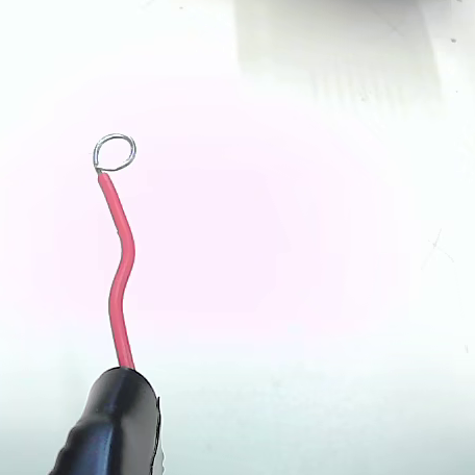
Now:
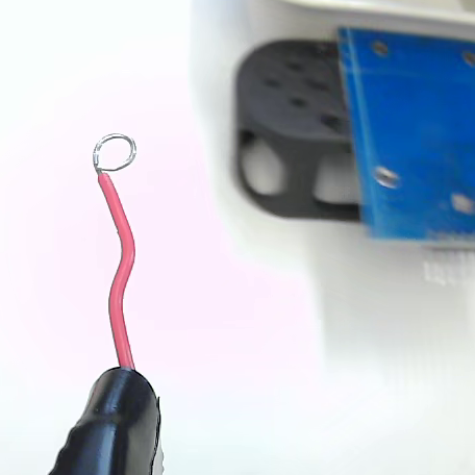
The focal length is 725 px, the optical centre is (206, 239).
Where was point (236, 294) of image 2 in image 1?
[137, 44]
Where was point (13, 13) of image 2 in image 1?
out of view
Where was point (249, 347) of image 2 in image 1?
[150, 99]
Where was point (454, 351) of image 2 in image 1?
[416, 117]
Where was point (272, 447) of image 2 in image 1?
[177, 217]
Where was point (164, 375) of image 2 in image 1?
[41, 132]
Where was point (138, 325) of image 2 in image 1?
[16, 80]
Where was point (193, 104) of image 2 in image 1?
out of view
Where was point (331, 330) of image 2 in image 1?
[255, 83]
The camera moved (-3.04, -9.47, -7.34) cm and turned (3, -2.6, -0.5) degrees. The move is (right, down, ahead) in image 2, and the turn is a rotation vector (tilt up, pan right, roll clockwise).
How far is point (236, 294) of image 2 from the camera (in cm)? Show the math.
In image 1: (137, 44)
Lens distortion: too large to triangulate
Estimated depth: about 37.0 cm
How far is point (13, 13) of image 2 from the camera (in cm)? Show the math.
In image 1: out of view, so can't triangulate
Estimated depth: about 46.4 cm
